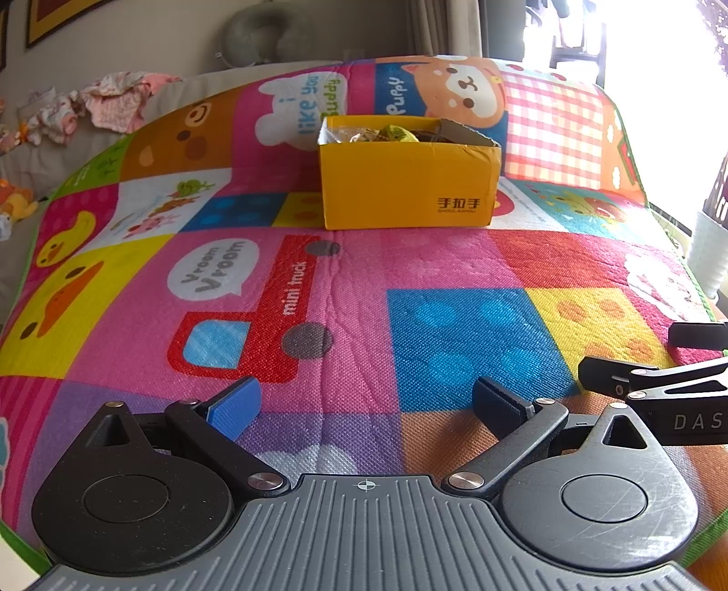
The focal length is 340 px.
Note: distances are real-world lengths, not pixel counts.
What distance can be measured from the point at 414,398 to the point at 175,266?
0.682 feet

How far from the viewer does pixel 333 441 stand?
0.133 m

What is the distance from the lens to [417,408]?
0.148 m

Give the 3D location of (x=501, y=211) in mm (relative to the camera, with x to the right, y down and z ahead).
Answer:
(147, -95, 341)

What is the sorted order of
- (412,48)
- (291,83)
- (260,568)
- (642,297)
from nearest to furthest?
(260,568) < (642,297) < (291,83) < (412,48)

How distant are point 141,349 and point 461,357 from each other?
0.595 ft

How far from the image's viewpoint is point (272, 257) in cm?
25.3

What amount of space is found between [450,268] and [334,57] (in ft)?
3.648

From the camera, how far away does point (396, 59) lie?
43.9 centimetres

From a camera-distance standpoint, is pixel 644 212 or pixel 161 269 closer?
pixel 161 269

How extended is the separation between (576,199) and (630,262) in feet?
0.598

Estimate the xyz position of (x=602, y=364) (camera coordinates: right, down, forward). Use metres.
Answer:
(0.117, 0.033, 0.137)

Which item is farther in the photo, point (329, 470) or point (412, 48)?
point (412, 48)

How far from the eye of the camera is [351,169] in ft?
0.850

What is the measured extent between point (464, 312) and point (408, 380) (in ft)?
0.218

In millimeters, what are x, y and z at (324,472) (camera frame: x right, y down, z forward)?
(-16, 68, 121)

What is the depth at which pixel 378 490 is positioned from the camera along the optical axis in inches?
2.36

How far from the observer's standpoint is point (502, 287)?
0.738ft

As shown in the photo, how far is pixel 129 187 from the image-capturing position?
0.413 meters

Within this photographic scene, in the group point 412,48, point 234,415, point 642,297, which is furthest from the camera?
point 412,48

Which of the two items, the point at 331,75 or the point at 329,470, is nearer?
the point at 329,470

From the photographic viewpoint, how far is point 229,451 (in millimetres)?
70

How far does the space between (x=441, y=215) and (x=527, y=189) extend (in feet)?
0.704
